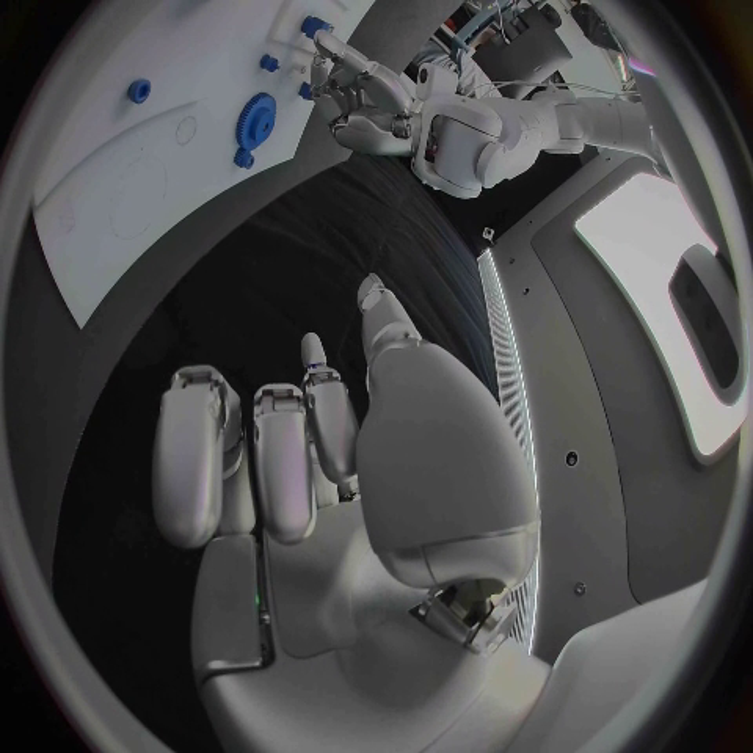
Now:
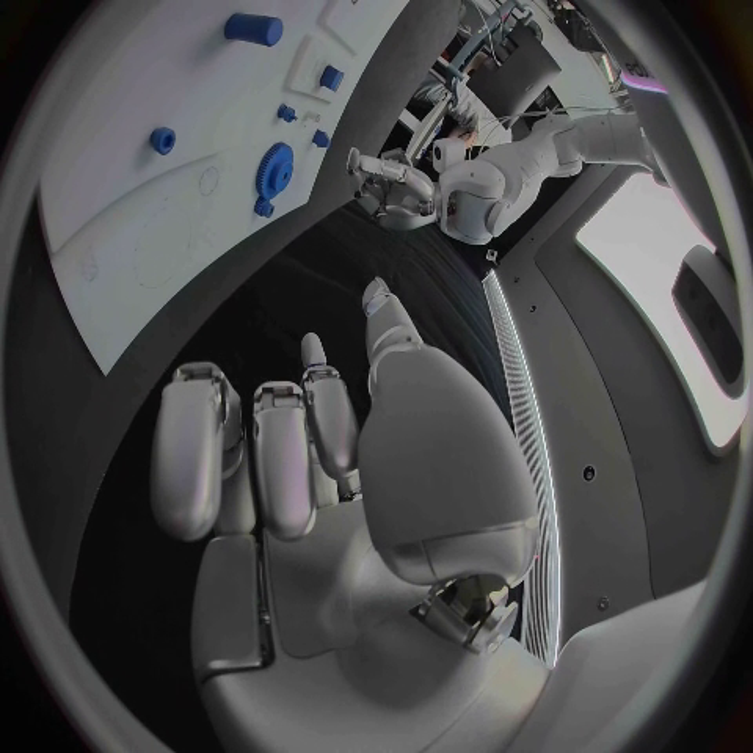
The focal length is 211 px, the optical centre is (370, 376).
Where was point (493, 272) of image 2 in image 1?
[488, 250]
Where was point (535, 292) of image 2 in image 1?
[529, 275]
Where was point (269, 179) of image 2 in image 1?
[249, 129]
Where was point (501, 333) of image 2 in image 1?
[492, 312]
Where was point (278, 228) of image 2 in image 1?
[260, 182]
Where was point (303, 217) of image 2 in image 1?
[288, 173]
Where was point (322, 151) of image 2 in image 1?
[309, 104]
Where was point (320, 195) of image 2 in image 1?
[307, 152]
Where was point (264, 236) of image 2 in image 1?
[245, 189]
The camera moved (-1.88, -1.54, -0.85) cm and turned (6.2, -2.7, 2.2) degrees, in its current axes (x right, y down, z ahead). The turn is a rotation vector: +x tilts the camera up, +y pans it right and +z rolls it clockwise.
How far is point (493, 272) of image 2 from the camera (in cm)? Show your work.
Same point in image 1: (488, 250)
Lens distortion: too large to triangulate
Estimated depth ≈ 255.9 cm
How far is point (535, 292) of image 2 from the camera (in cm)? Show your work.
Same point in image 1: (529, 275)
Lens distortion: too large to triangulate
Estimated depth ≈ 170.8 cm
